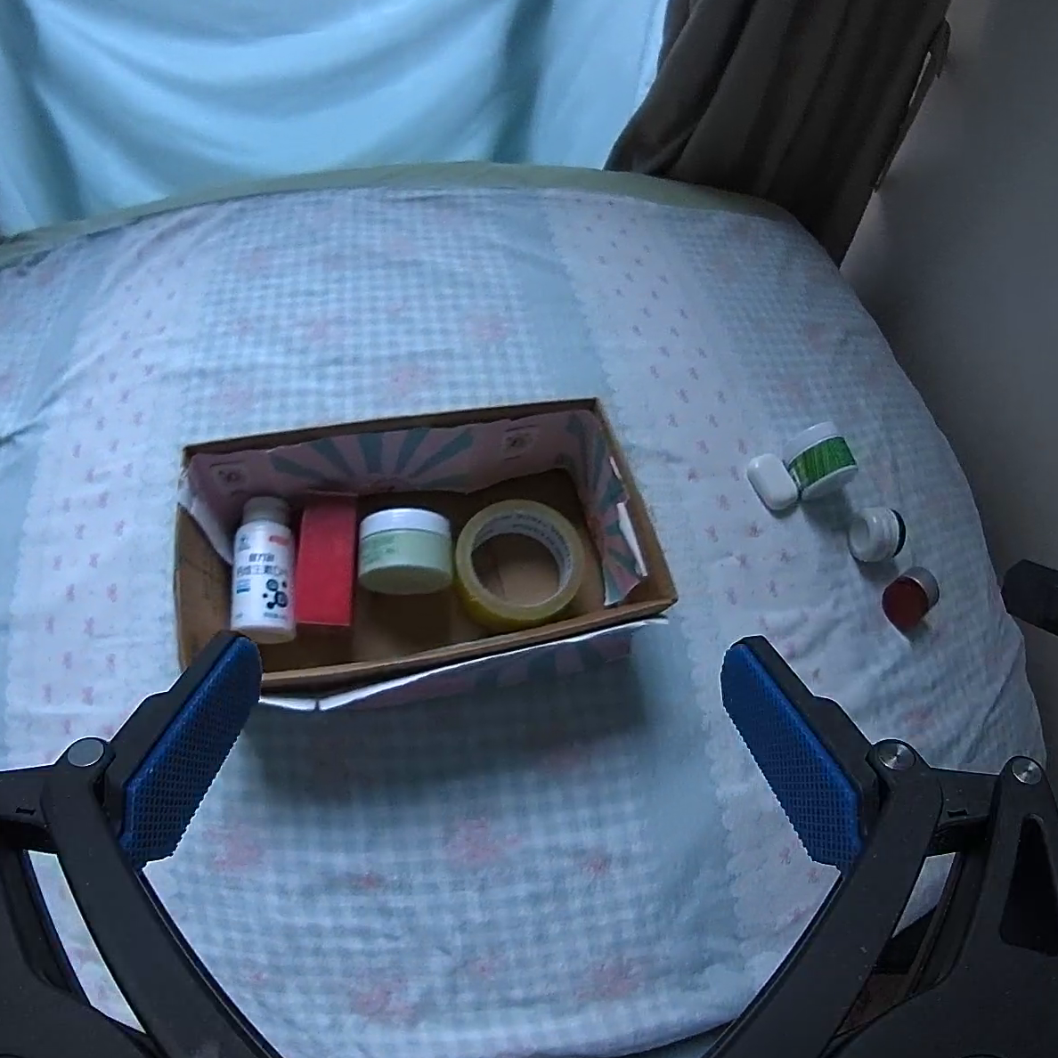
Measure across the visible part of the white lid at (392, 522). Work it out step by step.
True size ≈ 6.3 cm
Endpoints: (359, 524), (448, 521)
Apparent size = sqrt((448 - 359)^2 + (524 - 521)^2) = 89 px
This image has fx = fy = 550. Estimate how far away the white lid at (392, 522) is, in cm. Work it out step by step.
Depth = focal length * true size / apparent size = 550 * 6.3 / 89 = 38.9 cm
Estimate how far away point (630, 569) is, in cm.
37.0
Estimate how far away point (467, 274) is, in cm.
58.1
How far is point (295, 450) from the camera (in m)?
0.37
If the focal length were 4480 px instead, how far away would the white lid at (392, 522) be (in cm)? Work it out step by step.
Depth = focal length * true size / apparent size = 4480 * 6.3 / 89 = 317.1 cm
